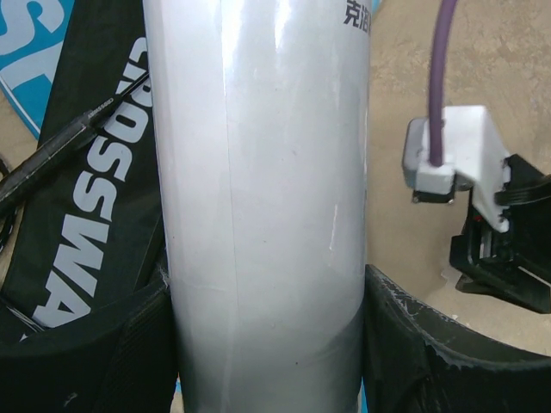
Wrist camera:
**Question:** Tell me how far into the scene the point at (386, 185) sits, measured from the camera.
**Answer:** Roughly 40.2 cm.

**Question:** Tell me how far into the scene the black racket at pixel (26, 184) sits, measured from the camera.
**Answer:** Roughly 36.8 cm.

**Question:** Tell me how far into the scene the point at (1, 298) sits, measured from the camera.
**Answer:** Roughly 34.8 cm.

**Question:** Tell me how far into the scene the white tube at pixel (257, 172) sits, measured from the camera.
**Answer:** Roughly 8.7 cm.

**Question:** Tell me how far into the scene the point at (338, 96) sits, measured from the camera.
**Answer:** Roughly 9.0 cm.

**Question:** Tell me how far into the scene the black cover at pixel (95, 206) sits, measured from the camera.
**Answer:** Roughly 37.1 cm.

